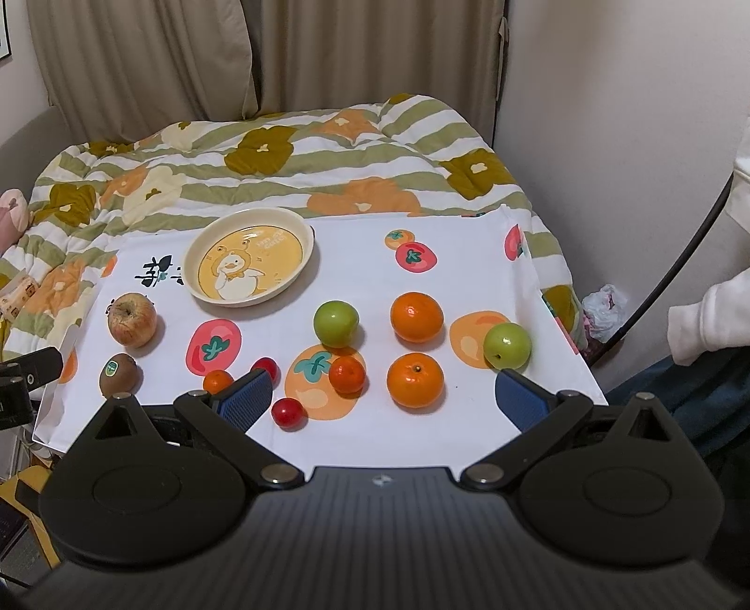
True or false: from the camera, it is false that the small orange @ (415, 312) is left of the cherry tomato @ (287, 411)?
true
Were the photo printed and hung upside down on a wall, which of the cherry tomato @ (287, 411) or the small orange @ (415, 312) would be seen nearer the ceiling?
the cherry tomato
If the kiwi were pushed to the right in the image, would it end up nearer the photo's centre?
yes
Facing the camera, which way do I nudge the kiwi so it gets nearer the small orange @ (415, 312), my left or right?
left
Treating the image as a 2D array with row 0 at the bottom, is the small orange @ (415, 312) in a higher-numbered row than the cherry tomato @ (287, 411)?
yes
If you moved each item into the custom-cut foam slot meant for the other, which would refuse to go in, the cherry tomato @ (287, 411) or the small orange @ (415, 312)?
the small orange
